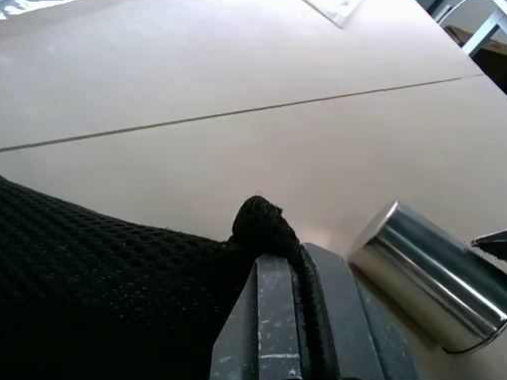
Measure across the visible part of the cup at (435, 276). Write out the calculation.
Physical size ≈ 5.1 cm
Endpoints: (406, 312), (463, 244)
Apparent size = √((463 - 406)² + (312 - 244)²) = 89 px
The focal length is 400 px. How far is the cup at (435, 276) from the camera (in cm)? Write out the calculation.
Distance from the camera = focal length · physical size / apparent size = 400 · 5.1 / 89 = 22.9 cm
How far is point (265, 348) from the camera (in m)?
0.062
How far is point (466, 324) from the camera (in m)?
0.216
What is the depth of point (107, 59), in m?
0.246
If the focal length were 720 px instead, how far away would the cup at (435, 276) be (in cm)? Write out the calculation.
Distance from the camera = focal length · physical size / apparent size = 720 · 5.1 / 89 = 41.3 cm
